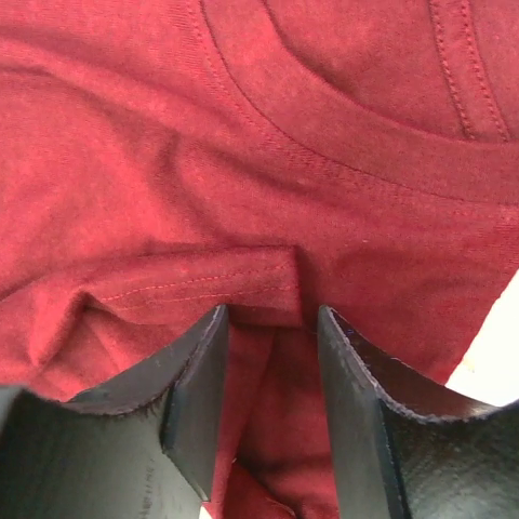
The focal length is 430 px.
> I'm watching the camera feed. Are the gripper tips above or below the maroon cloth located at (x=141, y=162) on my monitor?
Below
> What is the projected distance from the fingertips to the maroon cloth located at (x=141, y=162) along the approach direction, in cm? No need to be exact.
Around 4 centimeters
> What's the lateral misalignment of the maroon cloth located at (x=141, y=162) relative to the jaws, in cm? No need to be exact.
Left: 5 centimeters
